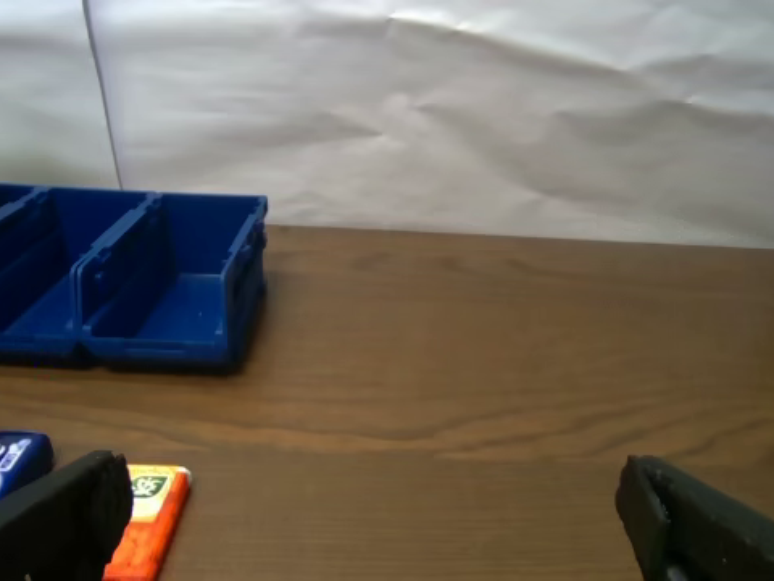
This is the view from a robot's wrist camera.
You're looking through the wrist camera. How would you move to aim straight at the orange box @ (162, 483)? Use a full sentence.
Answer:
Getting the TCP in line with the orange box @ (162, 483) takes 0.12 m left and 0.14 m down.
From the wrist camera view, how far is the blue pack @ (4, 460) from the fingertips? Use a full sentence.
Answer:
The straight-line distance between the gripper tips and the blue pack @ (4, 460) is 0.26 m.
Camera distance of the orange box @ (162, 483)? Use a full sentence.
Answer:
The z-distance from the camera to the orange box @ (162, 483) is 0.28 m.
